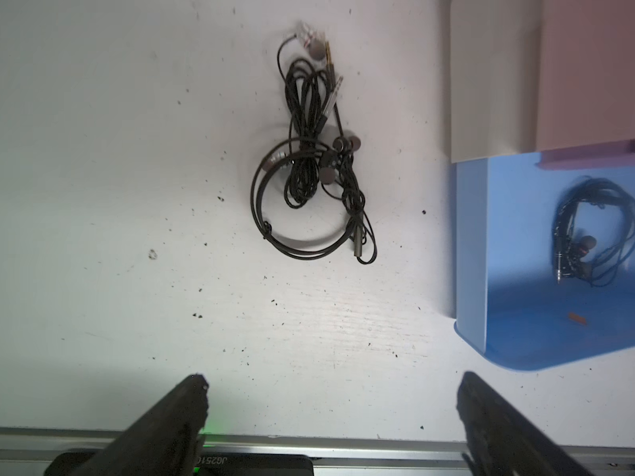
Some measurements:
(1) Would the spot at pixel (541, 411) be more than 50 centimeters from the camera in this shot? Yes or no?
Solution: No.
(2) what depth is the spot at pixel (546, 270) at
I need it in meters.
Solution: 0.238 meters.
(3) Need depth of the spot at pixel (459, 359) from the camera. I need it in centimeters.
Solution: 24.6 centimeters.
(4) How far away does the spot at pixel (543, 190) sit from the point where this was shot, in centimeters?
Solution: 22.5 centimeters.
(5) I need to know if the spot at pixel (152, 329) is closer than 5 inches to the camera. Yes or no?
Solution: No.
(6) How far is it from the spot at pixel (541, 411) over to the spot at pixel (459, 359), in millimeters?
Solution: 121 millimeters.
